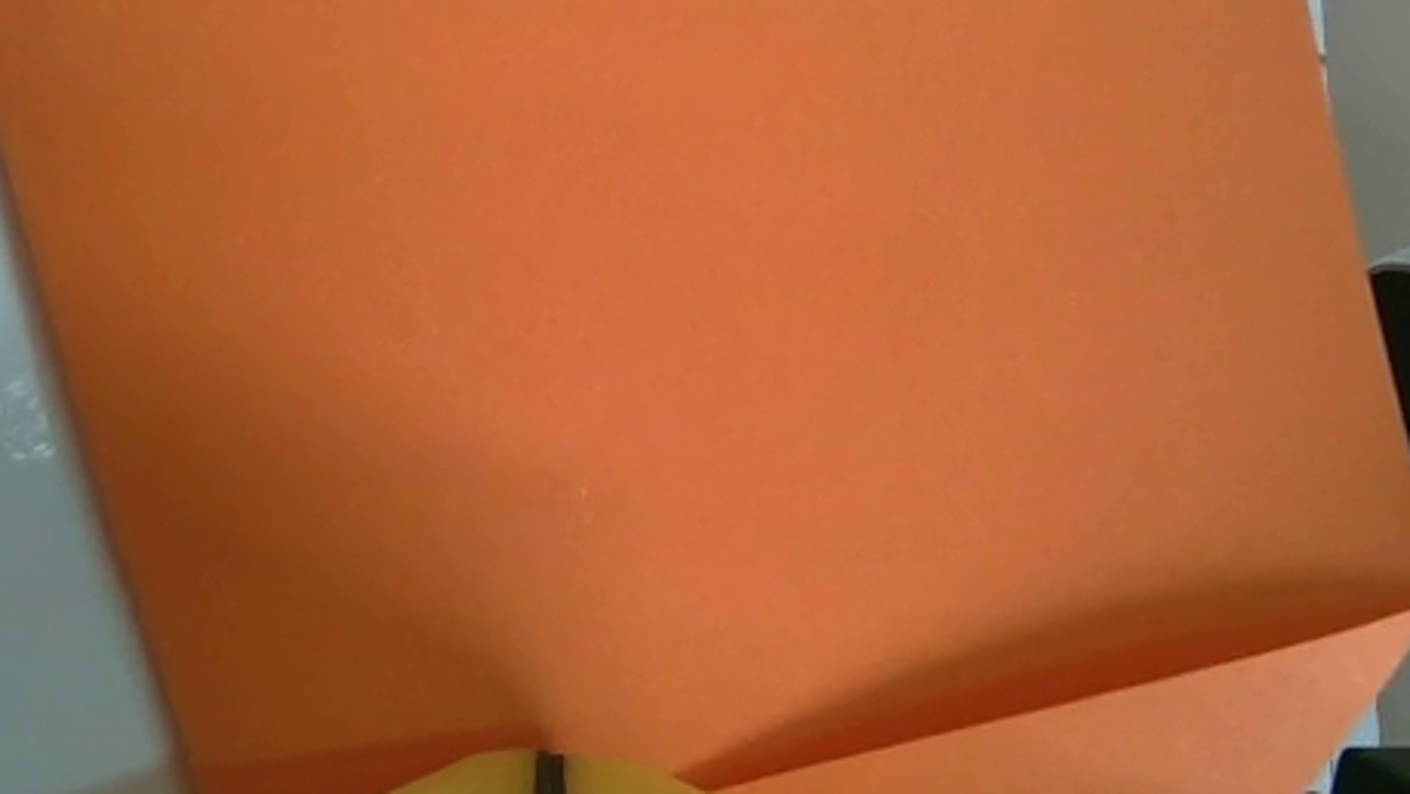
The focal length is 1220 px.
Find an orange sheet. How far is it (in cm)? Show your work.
Location: (666, 136)
Opposite edges: (77, 416), (1332, 146)
Size in the image = √((1332 − 77)² + (416 − 146)²) = 1284 px
Physical size ≈ 10.1 cm
Depth = focal length × physical size ÷ size in the image = 1220 × 10.1 ÷ 1284 = 9.6 cm
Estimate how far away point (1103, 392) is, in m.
0.10
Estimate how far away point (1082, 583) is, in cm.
9.8
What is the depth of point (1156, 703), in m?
0.10
